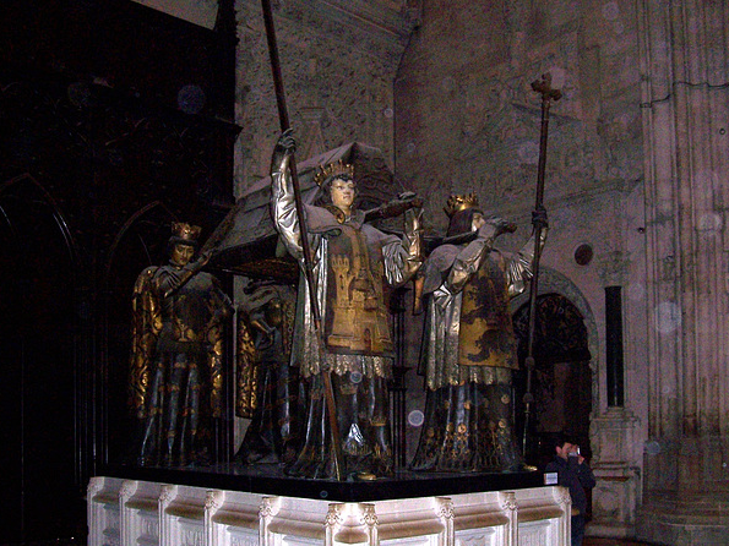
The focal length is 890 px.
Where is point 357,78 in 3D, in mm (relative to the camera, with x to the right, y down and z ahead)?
(-107, -2841, 13056)

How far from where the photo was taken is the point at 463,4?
1263cm

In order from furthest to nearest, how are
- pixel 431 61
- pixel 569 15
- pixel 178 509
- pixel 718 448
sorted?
pixel 431 61 > pixel 569 15 > pixel 718 448 > pixel 178 509

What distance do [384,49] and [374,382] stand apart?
8954 millimetres

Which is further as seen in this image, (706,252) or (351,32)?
(351,32)

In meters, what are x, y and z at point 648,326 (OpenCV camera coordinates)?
(3.03, 0.57, 9.49)

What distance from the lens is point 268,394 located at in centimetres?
703

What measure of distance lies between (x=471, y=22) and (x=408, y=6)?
1.42 metres

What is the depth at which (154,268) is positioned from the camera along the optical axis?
22.9 feet

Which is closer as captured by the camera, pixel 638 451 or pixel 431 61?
pixel 638 451

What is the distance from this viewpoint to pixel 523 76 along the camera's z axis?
1152cm

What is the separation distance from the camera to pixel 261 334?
23.3 feet

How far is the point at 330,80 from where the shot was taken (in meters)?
12.7

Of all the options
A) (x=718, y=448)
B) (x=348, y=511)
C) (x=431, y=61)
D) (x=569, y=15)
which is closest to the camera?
(x=348, y=511)

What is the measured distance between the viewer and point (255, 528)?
195 inches

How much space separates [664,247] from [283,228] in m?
5.57

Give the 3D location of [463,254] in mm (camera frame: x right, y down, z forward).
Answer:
(679, -130, 6103)

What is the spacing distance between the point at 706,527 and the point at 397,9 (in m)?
8.43

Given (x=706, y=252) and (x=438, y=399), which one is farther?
(x=706, y=252)

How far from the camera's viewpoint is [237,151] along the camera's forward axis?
37.5ft

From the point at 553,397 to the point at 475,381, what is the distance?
577 cm

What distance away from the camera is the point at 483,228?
20.6 feet

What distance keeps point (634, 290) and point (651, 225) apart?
2.47 ft
